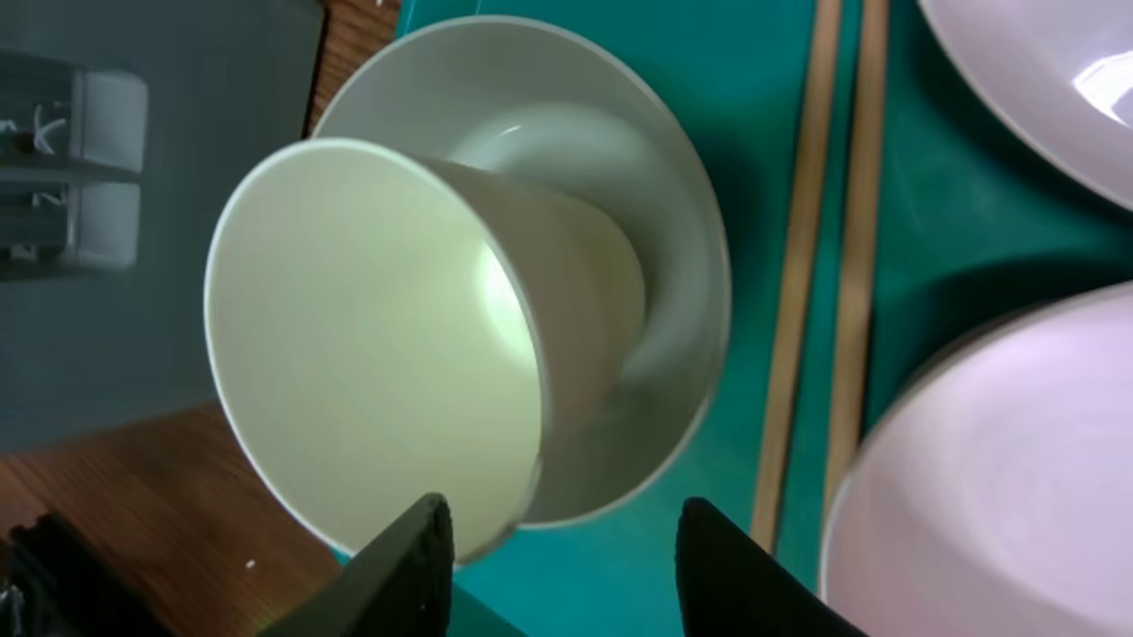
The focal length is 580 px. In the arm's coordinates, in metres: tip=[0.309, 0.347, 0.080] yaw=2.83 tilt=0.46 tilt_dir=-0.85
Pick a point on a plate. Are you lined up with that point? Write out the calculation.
Plate: at (493, 94)
Spot straight below the gripper: (641, 423)
Gap right in the picture ≈ -0.047 m
Gap up in the picture ≈ 0.080 m
Picture right, in the arm's axes = (cos(yaw), sin(yaw)) = (cos(2.83), sin(2.83)) = (-0.952, 0.307)
Picture up, in the arm's axes = (-sin(yaw), cos(yaw)) = (-0.307, -0.952)
Move = gap right * picture right + gap up * picture up = -0.047 * (-0.952, 0.307) + 0.080 * (-0.307, -0.952) = (0.020, -0.091) m
Target = tip + move = (0.309, 0.347) + (0.020, -0.091) = (0.329, 0.256) m
Length of the move = sqrt(0.020^2 + (-0.091)^2) = 0.093 m
Lined up (within 0.02 m)? 0.093 >= 0.02, so no
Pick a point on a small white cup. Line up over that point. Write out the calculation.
Small white cup: at (427, 289)
Spot straight below the gripper: (641, 423)
Gap right in the picture ≈ -0.054 m
Gap up in the picture ≈ 0.031 m
Picture right, in the arm's axes = (cos(yaw), sin(yaw)) = (cos(2.83), sin(2.83)) = (-0.952, 0.307)
Picture up, in the arm's axes = (-sin(yaw), cos(yaw)) = (-0.307, -0.952)
Move = gap right * picture right + gap up * picture up = -0.054 * (-0.952, 0.307) + 0.031 * (-0.307, -0.952) = (0.042, -0.046) m
Target = tip + move = (0.309, 0.347) + (0.042, -0.046) = (0.351, 0.301) m
Length of the move = sqrt(0.042^2 + (-0.046)^2) = 0.062 m
Lined up before moving (within 0.02 m)? 0.062 >= 0.02, so no
